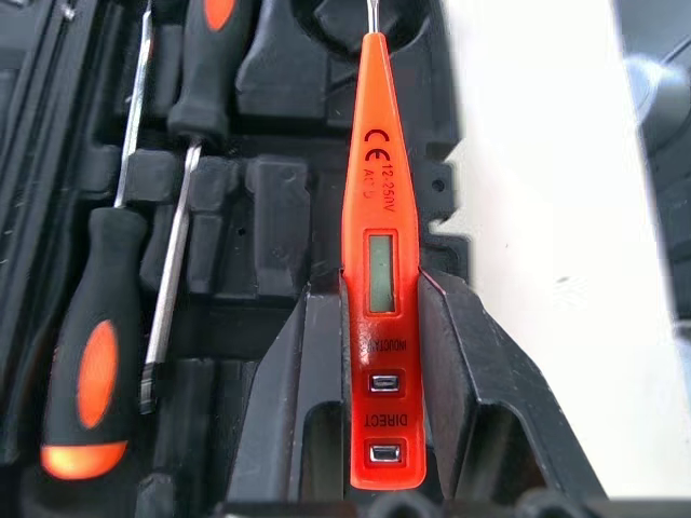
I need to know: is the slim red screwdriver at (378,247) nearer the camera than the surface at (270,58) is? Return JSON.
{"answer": true}
